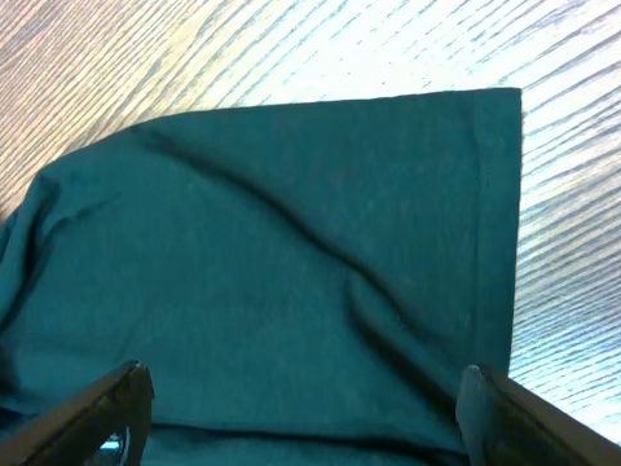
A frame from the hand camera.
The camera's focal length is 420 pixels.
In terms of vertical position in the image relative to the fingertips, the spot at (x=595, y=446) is further down.
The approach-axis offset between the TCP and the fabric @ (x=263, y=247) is 0.14 m.
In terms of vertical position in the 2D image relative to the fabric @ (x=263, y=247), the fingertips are further down.
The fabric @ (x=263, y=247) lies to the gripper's left.
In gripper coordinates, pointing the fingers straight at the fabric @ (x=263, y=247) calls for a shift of 0.02 m left and 0.04 m down.
